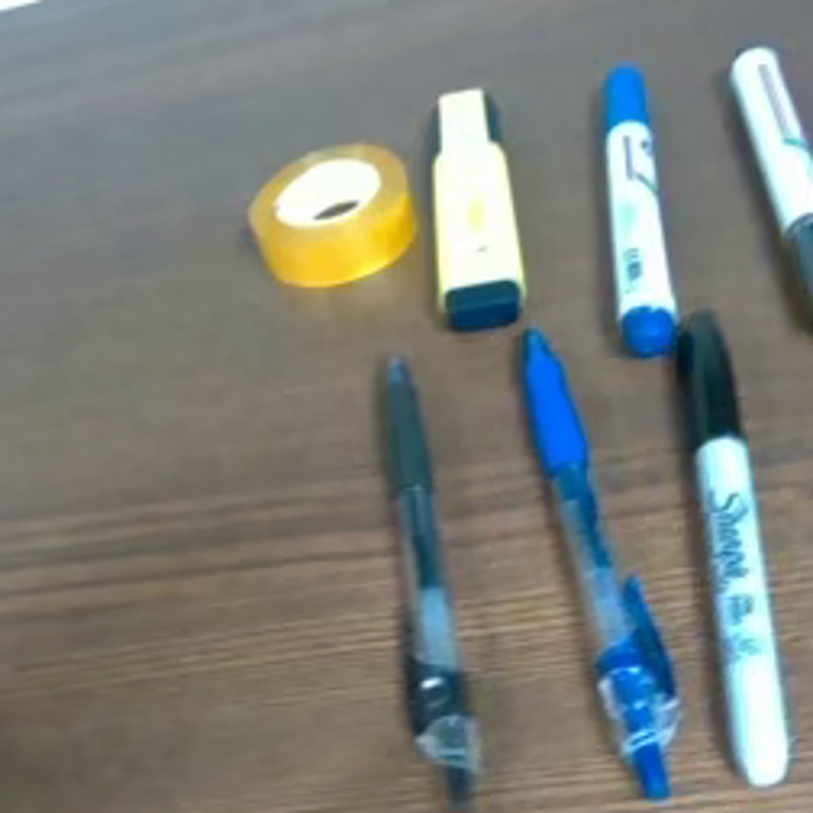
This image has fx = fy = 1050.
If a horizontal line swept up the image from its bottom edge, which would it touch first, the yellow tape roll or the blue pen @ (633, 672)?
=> The blue pen.
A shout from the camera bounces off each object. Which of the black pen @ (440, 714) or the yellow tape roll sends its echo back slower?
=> The yellow tape roll.
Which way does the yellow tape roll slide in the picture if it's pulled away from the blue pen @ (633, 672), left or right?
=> Left.
